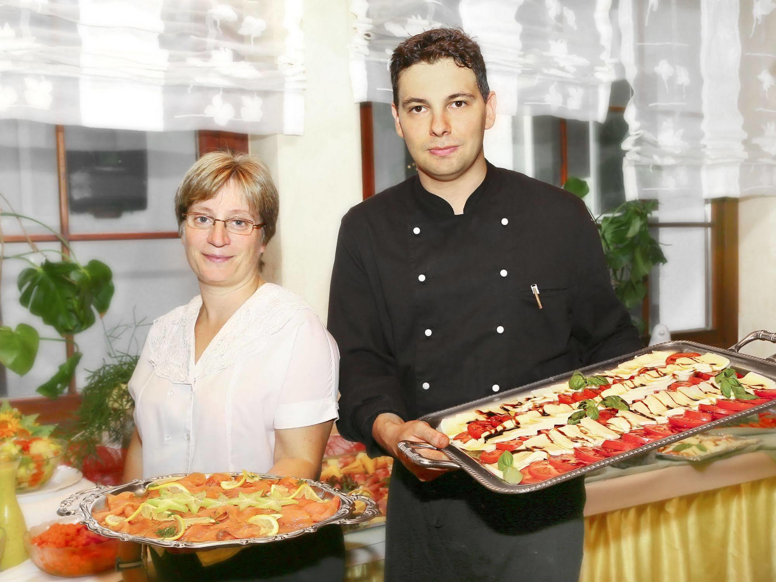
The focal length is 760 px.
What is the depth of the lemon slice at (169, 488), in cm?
132.0
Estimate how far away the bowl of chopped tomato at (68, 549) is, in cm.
162.3
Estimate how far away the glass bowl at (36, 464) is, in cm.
199.8
